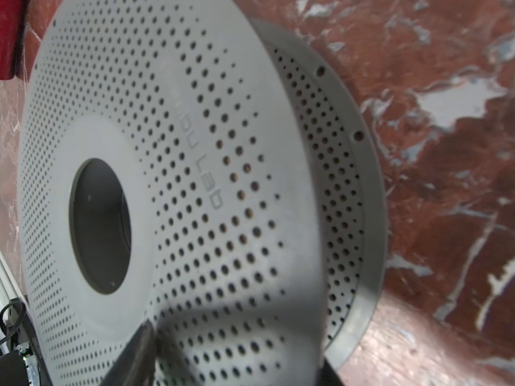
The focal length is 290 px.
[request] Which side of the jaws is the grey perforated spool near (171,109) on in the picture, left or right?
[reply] Left.
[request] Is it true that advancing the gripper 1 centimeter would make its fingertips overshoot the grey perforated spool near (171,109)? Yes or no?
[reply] No.
